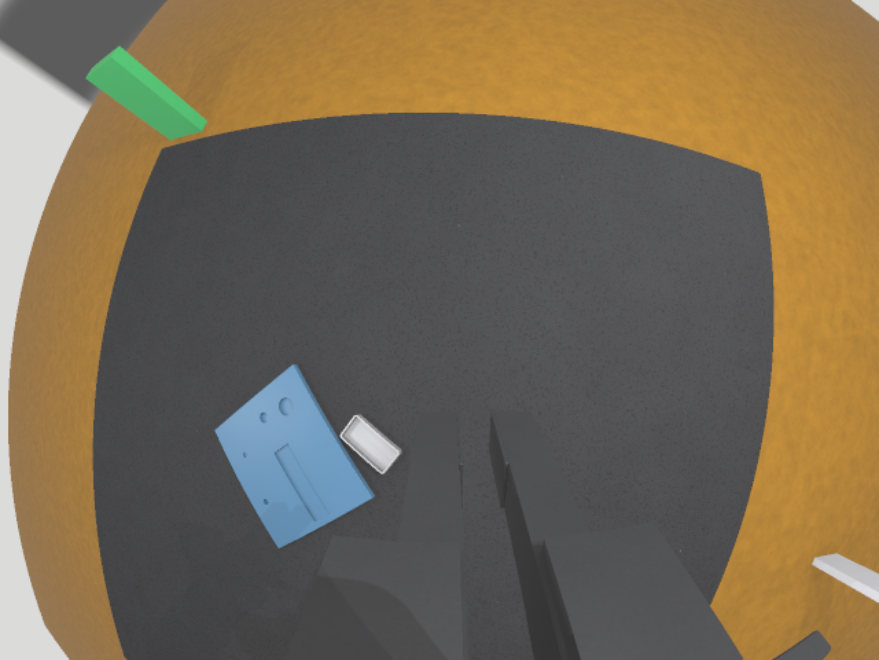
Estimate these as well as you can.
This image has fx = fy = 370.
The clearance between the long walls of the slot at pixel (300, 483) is 0.027 m.
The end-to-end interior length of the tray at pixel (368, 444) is 0.062 m.
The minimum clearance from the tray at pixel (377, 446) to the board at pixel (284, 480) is 0.008 m.
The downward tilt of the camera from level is 76°.
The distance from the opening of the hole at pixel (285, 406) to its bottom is 0.005 m.
